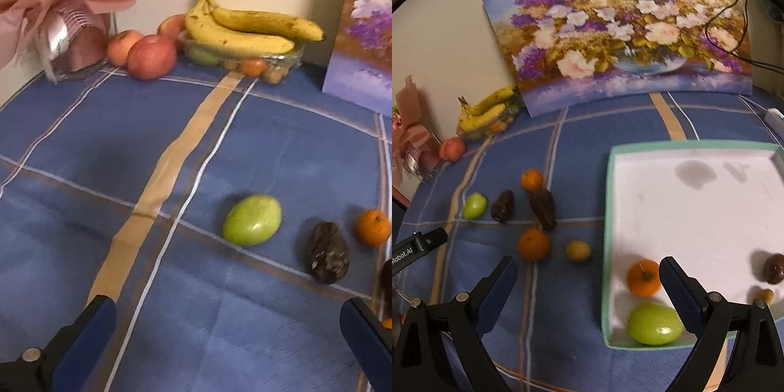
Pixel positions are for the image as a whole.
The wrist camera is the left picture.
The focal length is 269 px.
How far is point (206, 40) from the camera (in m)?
0.326
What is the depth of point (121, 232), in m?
0.229
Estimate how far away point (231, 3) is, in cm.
34.6
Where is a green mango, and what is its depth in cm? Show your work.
Pixel: (252, 220)
Endpoints: (238, 245), (268, 195)
Size in pixels = sqrt((268 - 238)^2 + (245 - 195)^2) = 58 px
Real size ≈ 4.7 cm
Depth = focal length * real size / size in pixels = 269 * 4.7 / 58 = 21.8 cm
